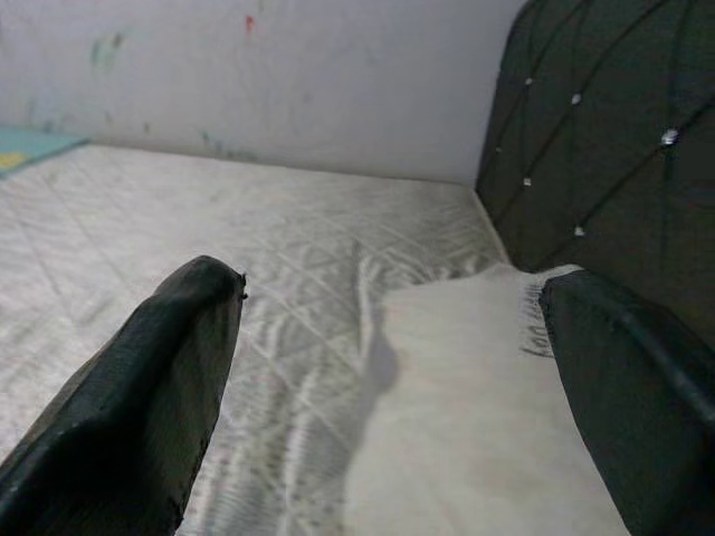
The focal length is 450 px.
Operator: Distance of point x=685, y=104 from the lens? Reply in plain English.
Robot: 19.7 inches.
Operator: which is deeper point x=593, y=289 or point x=668, y=423
Reply in plain English.
Robot: It would be point x=593, y=289.
Operator: How far is point x=137, y=237 from me, looking through this camera? Reply in plain English.
Robot: Estimated at 37.3 inches.
Operator: what is distance of point x=152, y=366 to the camera
Reply in plain English.
Robot: 2.4 inches or so.
Operator: Point x=114, y=245 closer than point x=161, y=204?
Robot: Yes
Operator: Quick check: how far is point x=161, y=204 from point x=152, y=366? Reply in plain English.
Robot: Roughly 44.7 inches in a straight line.
